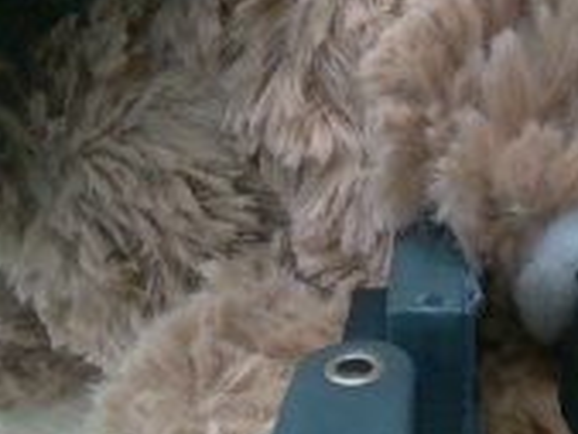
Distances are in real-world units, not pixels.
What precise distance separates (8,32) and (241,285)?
6.5cm

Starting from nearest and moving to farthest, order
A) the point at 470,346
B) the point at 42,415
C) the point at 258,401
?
the point at 470,346 < the point at 258,401 < the point at 42,415

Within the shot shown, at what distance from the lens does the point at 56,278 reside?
14.2 centimetres

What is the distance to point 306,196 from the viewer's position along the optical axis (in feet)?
0.337

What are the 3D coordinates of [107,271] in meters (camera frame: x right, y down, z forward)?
(-0.029, 0.009, 0.135)

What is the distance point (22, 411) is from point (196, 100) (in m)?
0.126

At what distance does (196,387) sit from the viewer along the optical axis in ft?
0.359

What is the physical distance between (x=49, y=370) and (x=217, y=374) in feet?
0.318

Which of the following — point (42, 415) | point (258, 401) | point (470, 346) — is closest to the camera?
point (470, 346)

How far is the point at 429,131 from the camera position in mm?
83

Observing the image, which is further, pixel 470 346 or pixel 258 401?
pixel 258 401

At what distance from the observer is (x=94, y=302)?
5.44 inches

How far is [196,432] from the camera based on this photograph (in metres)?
0.106

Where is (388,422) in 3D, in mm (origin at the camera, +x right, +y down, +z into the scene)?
(9, 18, 63)

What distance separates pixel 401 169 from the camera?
3.39 inches

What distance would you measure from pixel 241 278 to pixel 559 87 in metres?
0.058

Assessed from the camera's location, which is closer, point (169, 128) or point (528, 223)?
point (528, 223)

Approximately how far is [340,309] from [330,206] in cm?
1.4

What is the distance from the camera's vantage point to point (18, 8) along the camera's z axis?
14.0cm

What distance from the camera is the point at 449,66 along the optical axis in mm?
81

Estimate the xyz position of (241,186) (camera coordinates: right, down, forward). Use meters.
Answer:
(-0.007, -0.005, 0.116)

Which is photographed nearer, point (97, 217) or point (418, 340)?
point (418, 340)

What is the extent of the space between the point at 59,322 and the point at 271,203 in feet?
0.181
